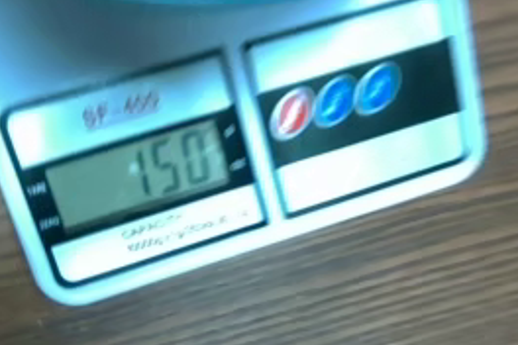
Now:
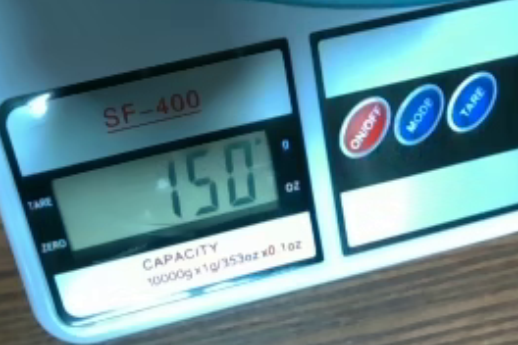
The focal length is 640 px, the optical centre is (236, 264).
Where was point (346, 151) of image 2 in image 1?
[278, 135]
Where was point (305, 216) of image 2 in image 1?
[250, 188]
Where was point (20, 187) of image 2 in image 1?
[20, 177]
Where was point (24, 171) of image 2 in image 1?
[23, 164]
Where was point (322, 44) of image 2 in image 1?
[253, 50]
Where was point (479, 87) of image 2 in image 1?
[381, 76]
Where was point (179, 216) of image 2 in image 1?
[149, 194]
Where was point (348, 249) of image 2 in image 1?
[288, 214]
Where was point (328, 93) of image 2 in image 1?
[260, 88]
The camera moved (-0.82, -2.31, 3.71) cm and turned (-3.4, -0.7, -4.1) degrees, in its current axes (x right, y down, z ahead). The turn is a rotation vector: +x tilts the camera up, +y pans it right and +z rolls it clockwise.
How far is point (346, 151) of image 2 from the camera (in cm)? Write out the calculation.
Match in image 1: (278, 135)
Lens distortion: small
Without the rotation = (278, 135) rotated by (3.4, 0.7, 4.1) degrees = (297, 99)
Parallax in y = 99 - 151 = -52 px
Pixels from centre = 99 - 264 = -165 px
Depth = (focal length * move down - pixels from centre * move ahead) / parallax = (640 * (-2.31) - (-165) * 3.71) / (-52) = (-1478.4 - (-612.15)) / (-52) = -866.25 / (-52) = 16.7 cm
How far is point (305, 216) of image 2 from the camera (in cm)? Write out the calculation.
Match in image 1: (250, 188)
Lens distortion: small
Without the rotation = (250, 188) rotated by (3.4, 0.7, 4.1) degrees = (265, 151)
Parallax in y = 151 - 216 = -65 px
Pixels from centre = 151 - 264 = -113 px
Depth = (focal length * move down - pixels from centre * move ahead) / parallax = (640 * (-2.31) - (-113) * 3.71) / (-65) = (-1478.4 - (-419.23)) / (-65) = -1059.17 / (-65) = 16.3 cm
